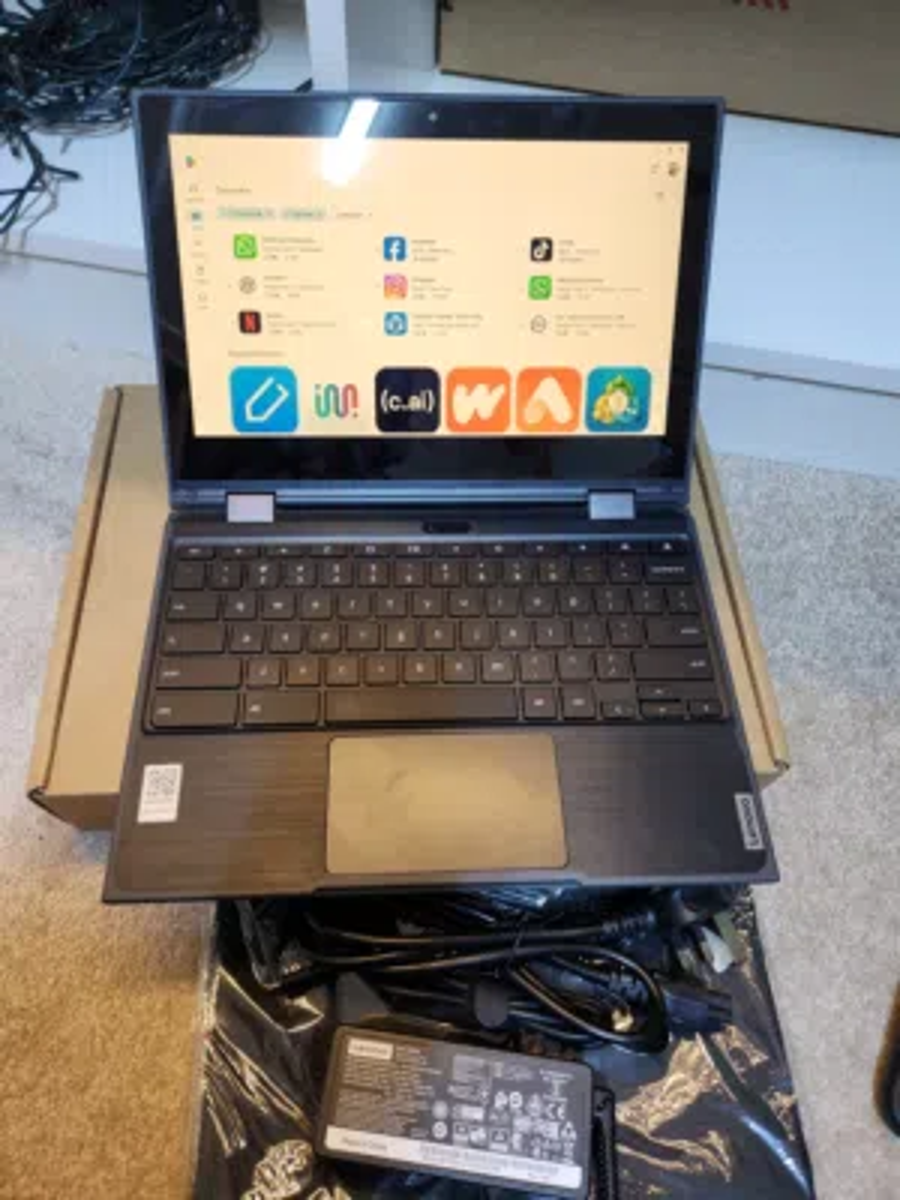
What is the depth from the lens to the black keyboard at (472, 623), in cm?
40.6
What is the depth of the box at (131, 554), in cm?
47.5
